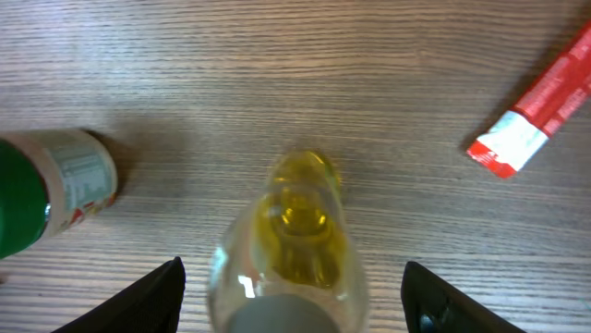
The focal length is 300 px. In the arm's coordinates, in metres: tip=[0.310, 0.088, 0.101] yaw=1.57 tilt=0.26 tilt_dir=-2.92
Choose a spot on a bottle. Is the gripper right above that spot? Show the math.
Bottle: at (58, 172)
Spot straight below the gripper: (302, 188)
Gap right in the image ≈ -0.133 m
Gap up in the image ≈ 0.018 m
Image right, in the arm's axes = (cos(yaw), sin(yaw)) = (cos(1.57), sin(1.57)) = (0.001, 1.000)
Image up, in the arm's axes = (-sin(yaw), cos(yaw)) = (-1.000, 0.001)
Move = gap right · image right + gap up · image up = -0.133 · (0.001, 1.000) + 0.018 · (-1.000, 0.001) = (-0.018, -0.133) m
Target = tip + move = (0.310, 0.088) + (-0.018, -0.133) = (0.292, -0.045) m
Length of the move = √((-0.018)² + (-0.133)²) = 0.134 m
Lined up (within 0.02 m)? 0.134 ≥ 0.02, so no
